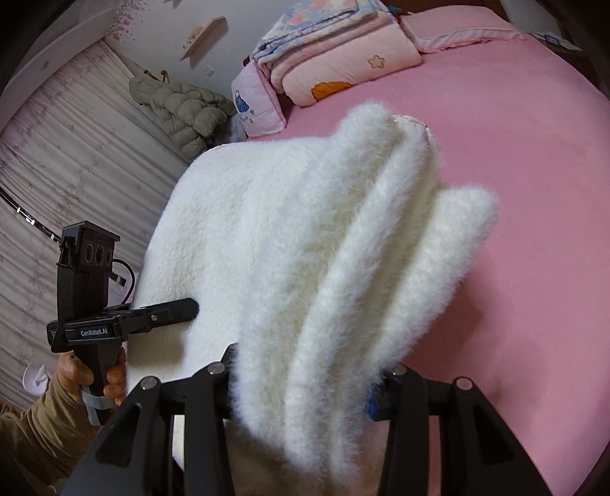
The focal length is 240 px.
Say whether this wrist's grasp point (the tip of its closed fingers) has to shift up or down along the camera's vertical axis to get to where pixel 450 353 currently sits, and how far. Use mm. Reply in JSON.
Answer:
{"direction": "down", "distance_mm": 84}

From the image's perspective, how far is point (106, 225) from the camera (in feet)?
3.855

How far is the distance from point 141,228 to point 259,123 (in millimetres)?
1148

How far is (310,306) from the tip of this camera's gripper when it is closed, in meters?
0.054

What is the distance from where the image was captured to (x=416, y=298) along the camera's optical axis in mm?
81

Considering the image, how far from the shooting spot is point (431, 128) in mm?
438

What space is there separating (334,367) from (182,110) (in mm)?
1699

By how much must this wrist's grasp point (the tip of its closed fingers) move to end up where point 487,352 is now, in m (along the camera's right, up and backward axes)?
(0.232, -0.078, -0.087)

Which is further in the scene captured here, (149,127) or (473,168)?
(149,127)

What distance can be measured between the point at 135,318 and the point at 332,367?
21.4 cm

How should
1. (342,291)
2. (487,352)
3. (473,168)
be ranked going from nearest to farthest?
1. (342,291)
2. (487,352)
3. (473,168)

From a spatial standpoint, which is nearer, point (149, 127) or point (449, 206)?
point (449, 206)

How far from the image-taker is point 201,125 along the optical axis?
4.013 ft

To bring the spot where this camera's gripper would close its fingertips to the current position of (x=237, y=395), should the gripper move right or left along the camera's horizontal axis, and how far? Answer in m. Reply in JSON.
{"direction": "left", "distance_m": 0.027}

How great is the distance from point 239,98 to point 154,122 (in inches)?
39.74

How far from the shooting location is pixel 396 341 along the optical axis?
83 mm

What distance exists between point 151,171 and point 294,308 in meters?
1.919

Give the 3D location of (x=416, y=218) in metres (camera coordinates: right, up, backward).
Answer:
(0.044, 0.018, -0.084)

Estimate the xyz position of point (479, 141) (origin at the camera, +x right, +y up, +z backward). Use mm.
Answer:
(365, 255, -340)

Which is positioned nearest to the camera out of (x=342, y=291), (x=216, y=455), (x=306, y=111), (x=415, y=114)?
(x=216, y=455)

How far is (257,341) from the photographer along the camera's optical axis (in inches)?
3.12

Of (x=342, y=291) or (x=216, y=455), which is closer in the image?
(x=216, y=455)

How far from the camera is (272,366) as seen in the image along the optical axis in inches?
3.09

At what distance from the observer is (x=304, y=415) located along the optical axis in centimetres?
7.3

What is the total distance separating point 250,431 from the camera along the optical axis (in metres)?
0.071

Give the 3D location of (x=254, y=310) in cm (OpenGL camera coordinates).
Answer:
(-1.8, -1.7, -8.1)
